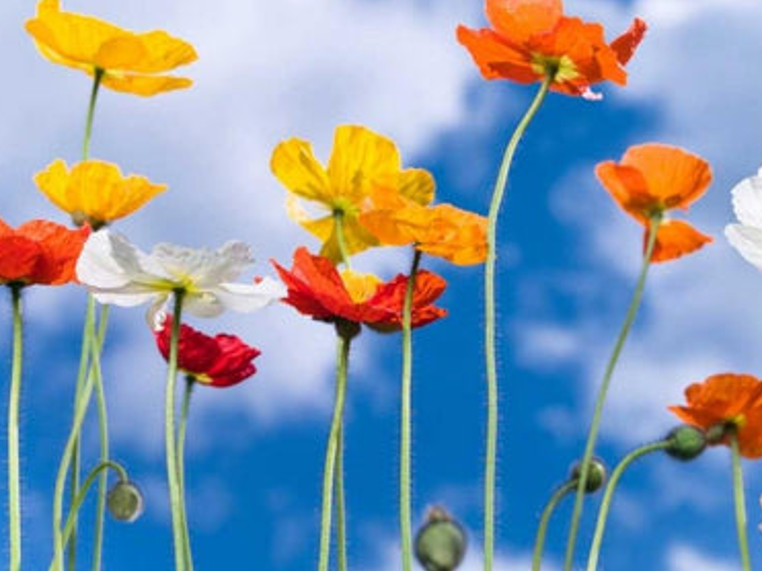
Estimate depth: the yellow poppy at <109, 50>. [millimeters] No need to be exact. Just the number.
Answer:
830
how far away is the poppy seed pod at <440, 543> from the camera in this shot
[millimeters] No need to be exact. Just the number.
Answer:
792
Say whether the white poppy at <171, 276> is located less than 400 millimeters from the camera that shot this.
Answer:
no
